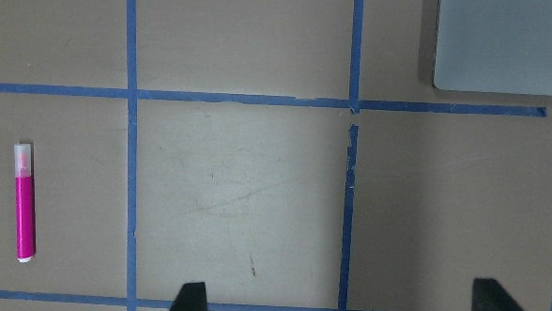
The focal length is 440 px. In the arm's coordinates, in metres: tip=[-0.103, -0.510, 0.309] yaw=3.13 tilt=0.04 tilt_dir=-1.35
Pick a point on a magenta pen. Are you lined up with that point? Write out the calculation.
Magenta pen: at (23, 174)
Going straight down, the gripper lands at: (319, 163)
Error right in the image ≈ -0.323 m
Error up in the image ≈ -0.007 m
Image right, in the arm's axes = (cos(yaw), sin(yaw)) = (cos(3.13), sin(3.13)) = (-1.000, 0.012)
Image up, in the arm's axes = (-sin(yaw), cos(yaw)) = (-0.012, -1.000)
Move = error right × image right + error up × image up = -0.323 × (-1.000, 0.012) + (-0.007) × (-0.012, -1.000) = (0.323, 0.003) m
New position = tip + move = (-0.103, -0.510) + (0.323, 0.003) = (0.220, -0.507) m
Length of the move = √(0.323² + 0.003²) = 0.323 m
Lined up (within 0.02 m)? 0.323 ≥ 0.02, so no
